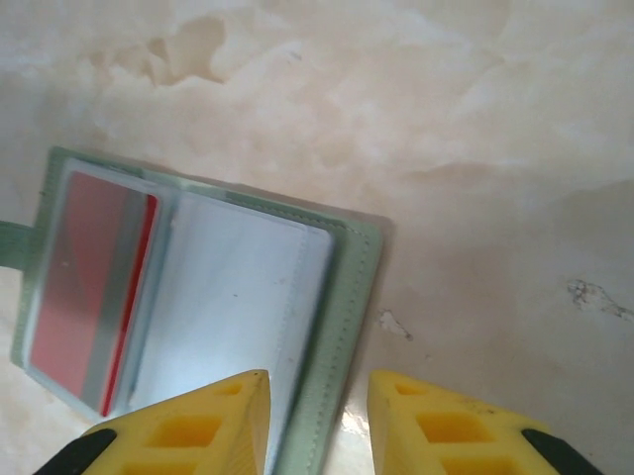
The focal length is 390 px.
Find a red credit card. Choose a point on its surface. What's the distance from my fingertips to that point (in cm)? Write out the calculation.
Where the fingertips would meet: pixel (319, 388), depth ≈ 9.3 cm
Red credit card: pixel (106, 220), depth ≈ 14.7 cm
Forward = object depth - fingertip depth = 14.7 - 9.3 = 5.4 cm
Right of the fingertips ≈ -8.0 cm
Down from the fingertips ≈ -4.3 cm
Straight-line distance = √(forward² + right² + down²) = √(5.4² + (-8.0)² + (-4.3)²) = 10.6 cm
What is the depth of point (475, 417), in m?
0.07
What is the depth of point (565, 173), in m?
0.10
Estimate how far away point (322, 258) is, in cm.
11.7
